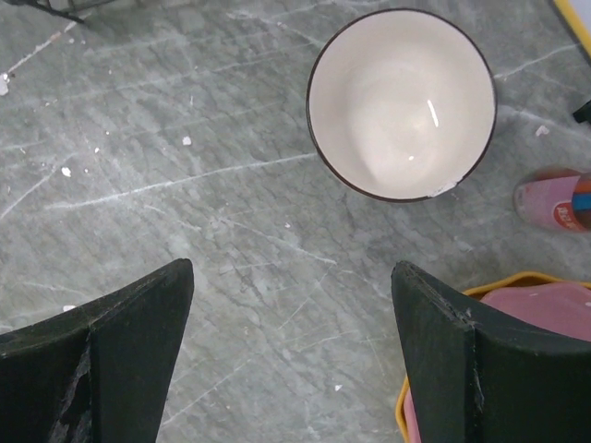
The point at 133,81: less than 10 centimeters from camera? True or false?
False
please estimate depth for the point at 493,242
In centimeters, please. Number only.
30.3
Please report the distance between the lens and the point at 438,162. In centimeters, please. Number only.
26.8
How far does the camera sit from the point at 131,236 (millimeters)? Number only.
310
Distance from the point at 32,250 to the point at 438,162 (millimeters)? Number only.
309
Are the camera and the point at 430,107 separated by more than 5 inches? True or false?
True
